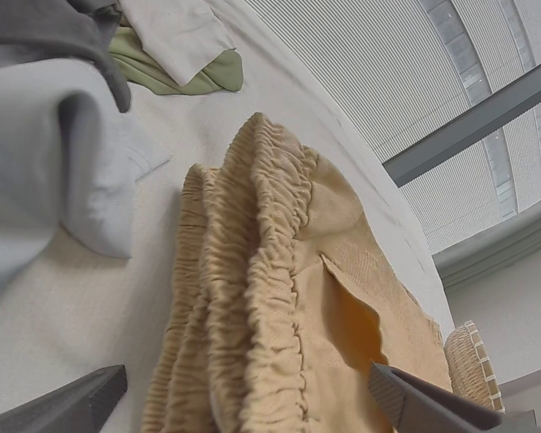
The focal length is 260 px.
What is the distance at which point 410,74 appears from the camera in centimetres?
108.0

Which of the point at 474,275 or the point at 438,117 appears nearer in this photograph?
the point at 438,117

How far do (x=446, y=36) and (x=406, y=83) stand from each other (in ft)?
0.953

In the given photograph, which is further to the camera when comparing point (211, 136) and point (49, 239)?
point (211, 136)

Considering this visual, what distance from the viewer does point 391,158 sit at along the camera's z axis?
1386 mm

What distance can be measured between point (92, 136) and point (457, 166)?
1603 millimetres

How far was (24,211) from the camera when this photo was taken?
56 mm

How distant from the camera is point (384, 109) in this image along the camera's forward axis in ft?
3.930

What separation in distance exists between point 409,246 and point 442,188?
38.85 inches

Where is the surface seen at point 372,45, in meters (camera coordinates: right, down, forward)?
(0.446, -0.730, 1.003)

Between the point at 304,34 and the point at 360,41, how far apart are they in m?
0.242

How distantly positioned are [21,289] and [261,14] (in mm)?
1191

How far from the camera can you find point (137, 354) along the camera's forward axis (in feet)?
0.238

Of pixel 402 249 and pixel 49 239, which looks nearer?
pixel 49 239

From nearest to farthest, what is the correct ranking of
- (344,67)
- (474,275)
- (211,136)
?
(211,136) < (344,67) < (474,275)

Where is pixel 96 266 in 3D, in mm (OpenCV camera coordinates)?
(-59, 16, 76)

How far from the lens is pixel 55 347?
5.4 cm

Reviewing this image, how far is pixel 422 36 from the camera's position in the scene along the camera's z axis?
0.956 meters

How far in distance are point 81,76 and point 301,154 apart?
8.5cm

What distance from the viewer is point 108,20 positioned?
0.338 ft

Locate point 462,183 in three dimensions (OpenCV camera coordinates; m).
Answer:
(1.070, -0.200, 1.310)

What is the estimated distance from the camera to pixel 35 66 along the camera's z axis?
52mm

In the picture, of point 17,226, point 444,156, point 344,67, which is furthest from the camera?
point 444,156
